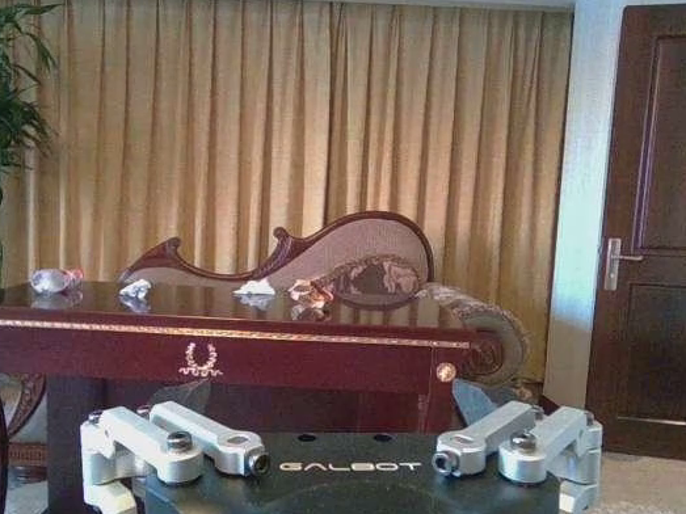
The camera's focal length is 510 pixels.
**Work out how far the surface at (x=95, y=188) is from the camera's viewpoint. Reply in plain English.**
The surface at (x=95, y=188) is at a depth of 3.15 metres.

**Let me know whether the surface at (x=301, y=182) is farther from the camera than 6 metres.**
no

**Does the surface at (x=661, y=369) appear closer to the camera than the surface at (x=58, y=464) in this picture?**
no

